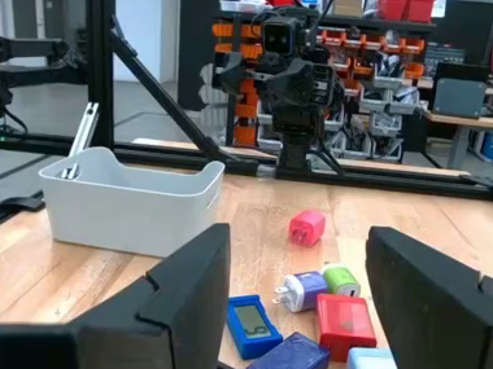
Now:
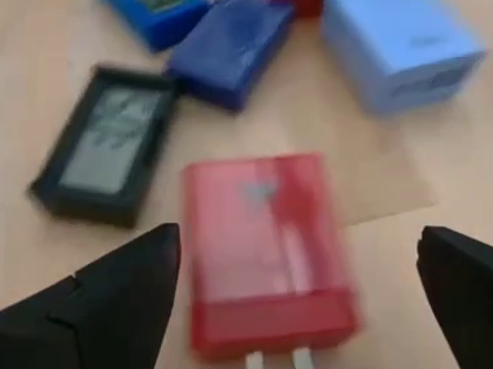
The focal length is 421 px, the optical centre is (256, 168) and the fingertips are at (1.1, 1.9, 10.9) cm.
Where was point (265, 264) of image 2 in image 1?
out of view
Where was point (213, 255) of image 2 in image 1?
out of view
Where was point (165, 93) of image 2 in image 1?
out of view
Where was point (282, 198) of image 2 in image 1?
out of view
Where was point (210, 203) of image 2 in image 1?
out of view
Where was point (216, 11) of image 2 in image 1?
[283, 345]
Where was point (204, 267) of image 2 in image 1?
out of view
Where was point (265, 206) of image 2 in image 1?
out of view
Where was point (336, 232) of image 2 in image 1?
out of view
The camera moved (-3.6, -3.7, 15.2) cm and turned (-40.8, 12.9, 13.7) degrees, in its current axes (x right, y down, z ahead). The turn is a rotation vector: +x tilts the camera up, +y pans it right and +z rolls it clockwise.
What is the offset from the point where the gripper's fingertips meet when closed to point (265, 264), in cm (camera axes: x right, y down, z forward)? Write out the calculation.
In image 1: out of view, so can't triangulate
Estimated depth ≈ 11.9 cm
Right of the camera = (x − centre x) × depth ÷ focal length = (265 − 256) × 11.9 ÷ 421 = 0.3 cm
Down from the camera = (y − centre y) × depth ÷ focal length = (264 − 168) × 11.9 ÷ 421 = 2.7 cm
Offset = (right, down, depth) − fingertips = (0.3, 2.7, 11.9) − (1.1, 1.9, 10.9) = (-0.8, 0.8, 1.0) cm
Between the fingers? maybe
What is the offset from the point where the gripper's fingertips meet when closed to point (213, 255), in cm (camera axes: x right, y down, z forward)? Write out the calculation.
In image 1: out of view, so can't triangulate
Estimated depth ≈ 12.0 cm
Right of the camera = (x − centre x) × depth ÷ focal length = (213 − 256) × 12.0 ÷ 421 = -1.2 cm
Down from the camera = (y − centre y) × depth ÷ focal length = (255 − 168) × 12.0 ÷ 421 = 2.5 cm
Offset = (right, down, depth) − fingertips = (-1.2, 2.5, 12.0) − (1.1, 1.9, 10.9) = (-2.3, 0.6, 1.1) cm
Between the fingers? maybe
